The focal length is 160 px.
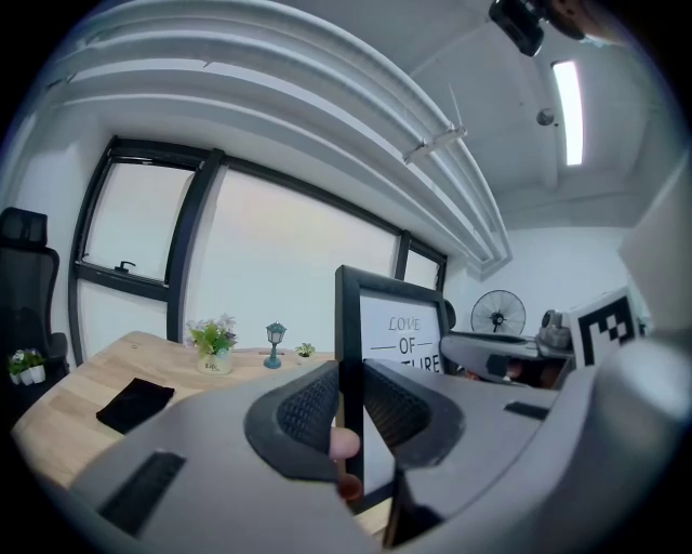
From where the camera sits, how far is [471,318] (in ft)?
6.48

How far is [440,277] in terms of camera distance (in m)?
1.98

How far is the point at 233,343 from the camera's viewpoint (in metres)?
0.42

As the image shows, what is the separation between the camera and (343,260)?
128.2 centimetres

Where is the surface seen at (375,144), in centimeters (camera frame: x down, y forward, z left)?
(-83.8, 83.7, -16.5)

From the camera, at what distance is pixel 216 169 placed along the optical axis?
70.7 cm

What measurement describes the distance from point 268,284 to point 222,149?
3.016ft

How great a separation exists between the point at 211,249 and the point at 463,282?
2.50 metres

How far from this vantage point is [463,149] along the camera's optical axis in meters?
0.67

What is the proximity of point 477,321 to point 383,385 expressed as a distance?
2622mm

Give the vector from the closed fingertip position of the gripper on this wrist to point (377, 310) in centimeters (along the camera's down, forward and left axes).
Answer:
(-2.7, 2.4, -1.6)

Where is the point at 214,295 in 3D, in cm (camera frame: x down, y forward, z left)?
(10.9, 82.2, 82.5)

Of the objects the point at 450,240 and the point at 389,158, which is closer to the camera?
the point at 389,158

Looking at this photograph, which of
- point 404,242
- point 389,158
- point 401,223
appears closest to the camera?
point 389,158

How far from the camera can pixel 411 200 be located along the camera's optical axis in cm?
121.1

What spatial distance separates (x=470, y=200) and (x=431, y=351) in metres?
1.54

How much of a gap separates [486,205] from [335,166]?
1247mm

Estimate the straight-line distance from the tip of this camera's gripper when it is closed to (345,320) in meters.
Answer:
0.03

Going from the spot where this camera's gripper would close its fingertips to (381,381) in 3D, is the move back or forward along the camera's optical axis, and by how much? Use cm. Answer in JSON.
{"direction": "back", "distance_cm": 2.4}

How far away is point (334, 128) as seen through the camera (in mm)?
753

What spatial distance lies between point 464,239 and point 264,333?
2353mm

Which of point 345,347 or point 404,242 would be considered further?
point 404,242

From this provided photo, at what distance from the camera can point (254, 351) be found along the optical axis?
65.4cm

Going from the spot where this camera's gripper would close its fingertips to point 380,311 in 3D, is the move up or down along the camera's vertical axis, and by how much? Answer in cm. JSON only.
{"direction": "up", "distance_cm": 2.5}

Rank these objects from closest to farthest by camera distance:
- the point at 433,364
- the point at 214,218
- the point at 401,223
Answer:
the point at 433,364 → the point at 214,218 → the point at 401,223

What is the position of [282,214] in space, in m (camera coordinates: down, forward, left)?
(-0.436, 1.023, 0.457)

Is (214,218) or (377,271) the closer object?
(214,218)
